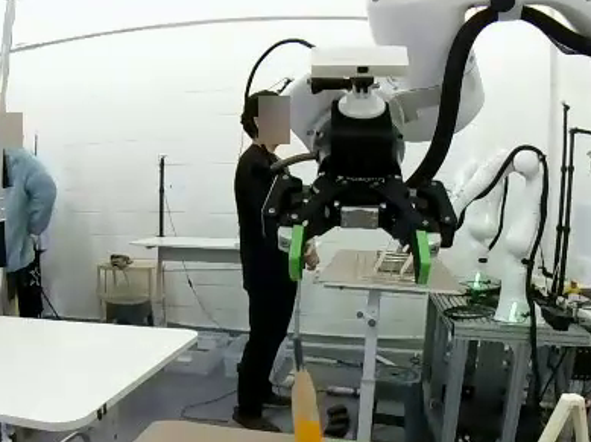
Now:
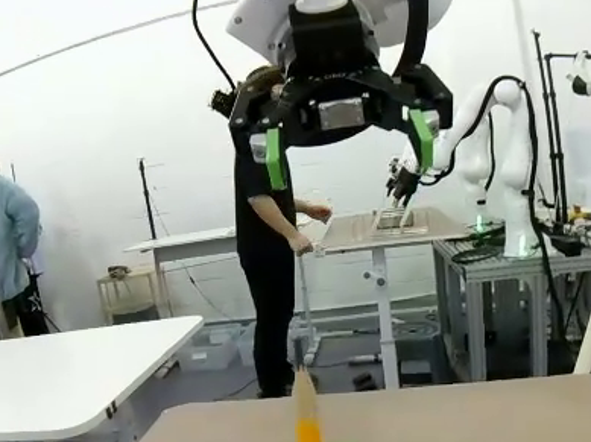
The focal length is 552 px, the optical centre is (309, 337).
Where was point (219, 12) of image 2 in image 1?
[265, 27]
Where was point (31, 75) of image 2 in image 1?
[71, 51]
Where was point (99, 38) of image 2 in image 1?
[144, 29]
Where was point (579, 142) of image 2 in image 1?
[587, 220]
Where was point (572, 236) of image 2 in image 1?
[563, 309]
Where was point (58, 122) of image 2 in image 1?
[89, 103]
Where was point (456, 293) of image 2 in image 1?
[442, 344]
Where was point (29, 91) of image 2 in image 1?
[66, 67]
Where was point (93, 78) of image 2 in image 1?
[131, 66]
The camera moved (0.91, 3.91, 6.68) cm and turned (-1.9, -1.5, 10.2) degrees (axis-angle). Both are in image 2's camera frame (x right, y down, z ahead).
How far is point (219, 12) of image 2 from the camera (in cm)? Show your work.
In image 1: (265, 27)
Lens distortion: too large to triangulate
Estimated depth ~ 368.0 cm
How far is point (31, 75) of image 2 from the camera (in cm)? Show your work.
In image 1: (71, 51)
Lens distortion: too large to triangulate
Estimated depth ~ 394.0 cm
